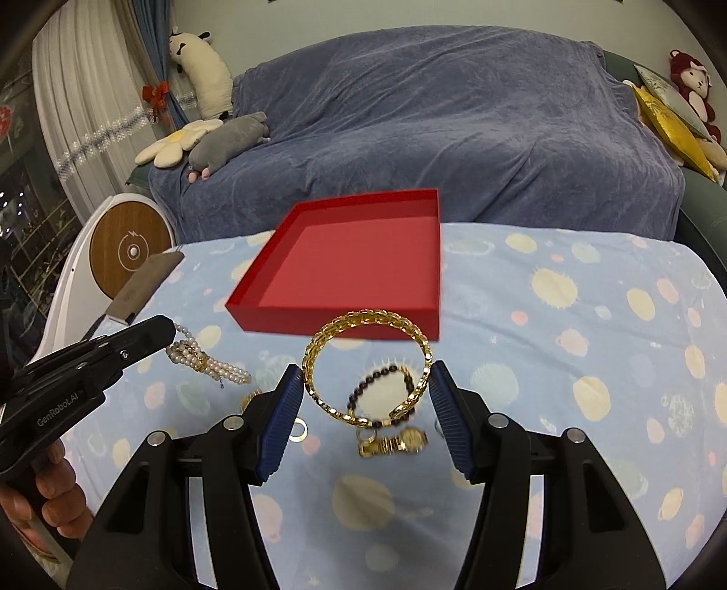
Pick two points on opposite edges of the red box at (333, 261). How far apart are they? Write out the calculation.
Physical span ≈ 25.0 cm
Endpoints: (254, 260), (440, 264)
Apparent span = sqrt((440 - 254)^2 + (264 - 260)^2) = 186 px
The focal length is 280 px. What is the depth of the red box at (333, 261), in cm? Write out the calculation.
Depth = focal length * physical span / apparent span = 280 * 25.0 / 186 = 37.6 cm
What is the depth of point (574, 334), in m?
0.231
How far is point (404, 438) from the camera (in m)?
0.202
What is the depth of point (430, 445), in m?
0.200
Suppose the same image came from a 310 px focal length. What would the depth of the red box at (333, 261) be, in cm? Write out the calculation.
Depth = focal length * physical span / apparent span = 310 * 25.0 / 186 = 41.7 cm
